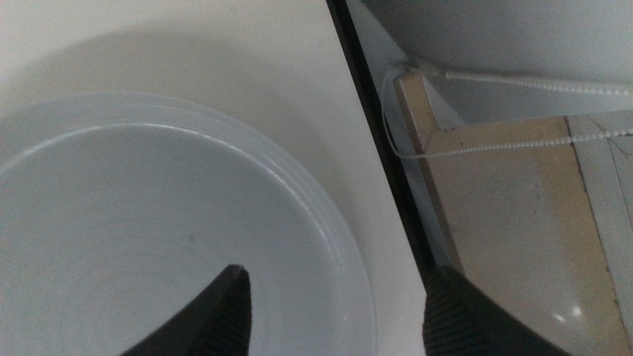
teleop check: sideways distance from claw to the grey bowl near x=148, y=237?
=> Left by 7.3 cm
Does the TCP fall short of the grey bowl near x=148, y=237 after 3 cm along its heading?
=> Yes
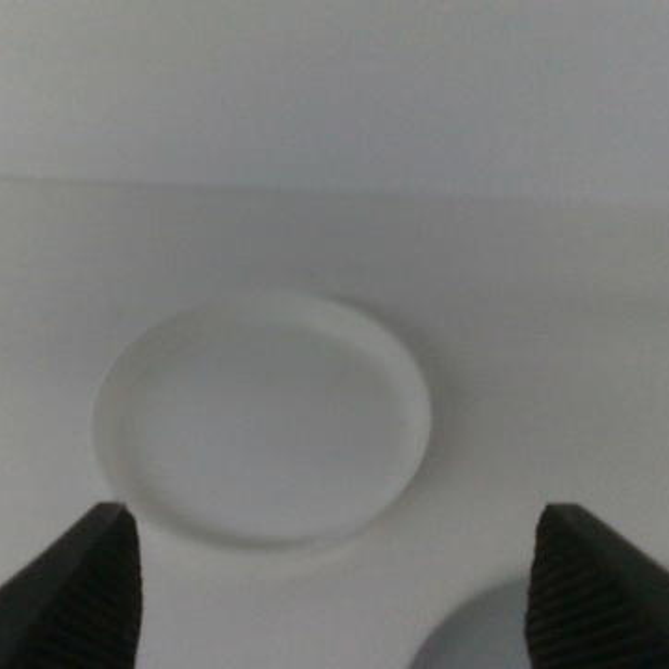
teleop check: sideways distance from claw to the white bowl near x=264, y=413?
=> Left by 2.4 cm
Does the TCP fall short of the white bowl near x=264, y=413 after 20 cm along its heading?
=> Yes
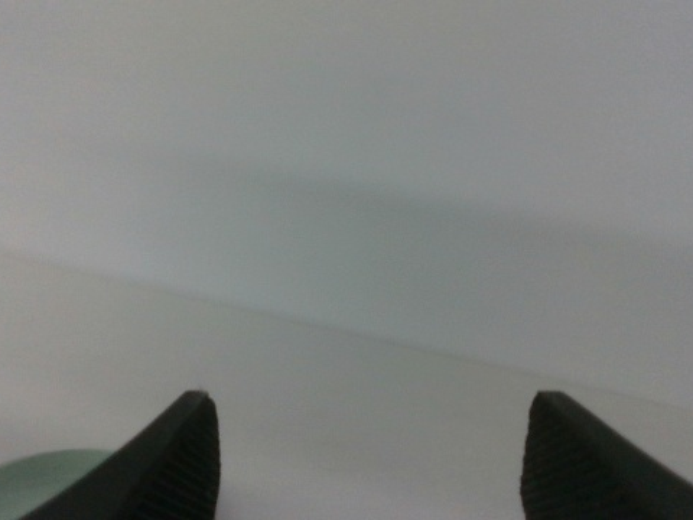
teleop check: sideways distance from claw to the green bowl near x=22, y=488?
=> Left by 23.5 cm
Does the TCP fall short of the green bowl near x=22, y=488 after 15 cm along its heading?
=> Yes
